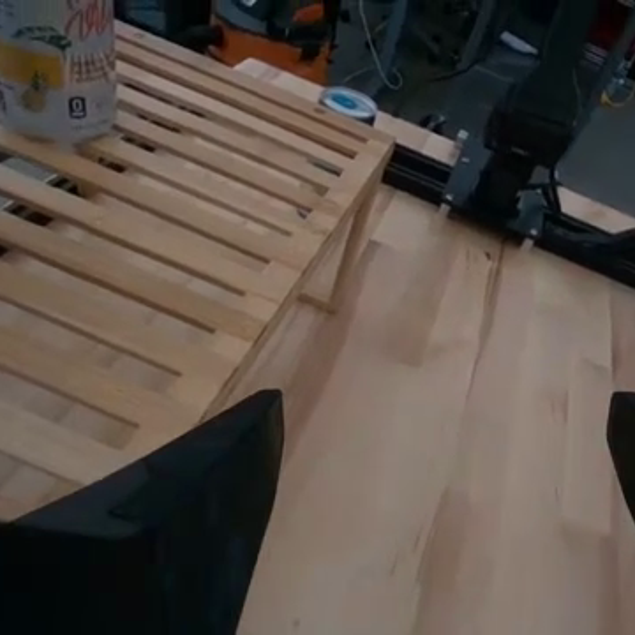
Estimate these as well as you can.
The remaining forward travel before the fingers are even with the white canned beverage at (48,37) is 17.9 cm.
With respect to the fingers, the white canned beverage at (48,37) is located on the left.
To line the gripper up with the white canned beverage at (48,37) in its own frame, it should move 16.6 cm to the left and 8.8 cm up.
